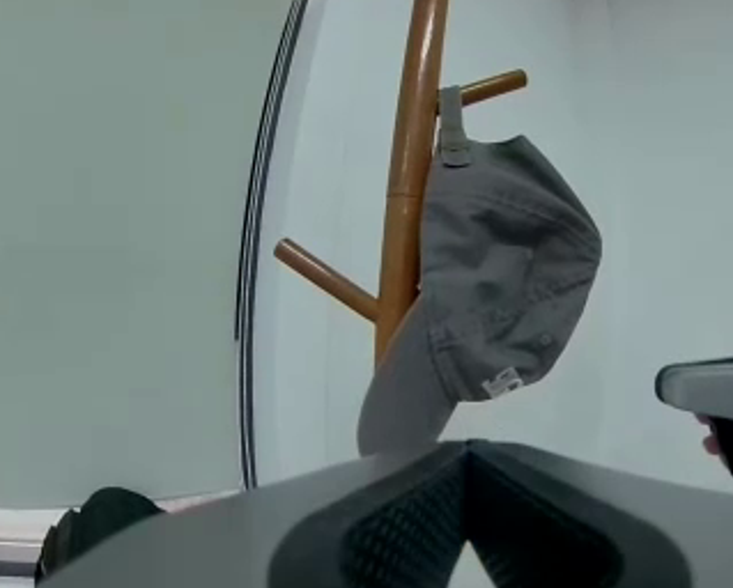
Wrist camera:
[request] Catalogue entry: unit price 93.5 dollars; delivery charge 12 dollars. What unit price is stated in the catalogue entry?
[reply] The stated unit price is 93.5 dollars.
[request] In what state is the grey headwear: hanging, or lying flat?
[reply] Hanging
[request] For the log: distance between the spot at (419,60) and the cap at (488,281)? Use cm. Leave out the unit.
[reply] 18
[request] Answer this for the image: pixel (568,143) closer to the camera than the cap at (488,281)? Reply YES or NO.
[reply] NO
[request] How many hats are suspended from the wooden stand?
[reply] There is one hat suspended from the wooden stand.
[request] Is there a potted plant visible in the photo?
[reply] No, there is no potted plant visible in the photo.
[request] Estimate the camera's range to pixel (400,10). Use cm. Leave out the unit.
[reply] 63
